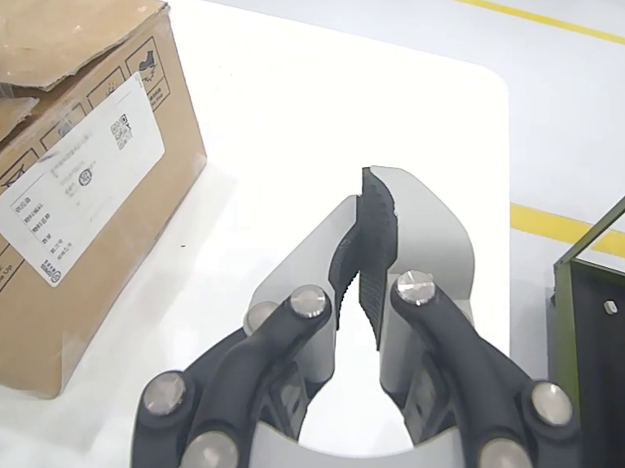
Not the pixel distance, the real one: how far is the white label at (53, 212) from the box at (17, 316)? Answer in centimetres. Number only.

6.2

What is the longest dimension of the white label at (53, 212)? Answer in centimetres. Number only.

12.3

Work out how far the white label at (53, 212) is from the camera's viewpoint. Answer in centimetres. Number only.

22.3

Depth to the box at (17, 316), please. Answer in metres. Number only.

0.214

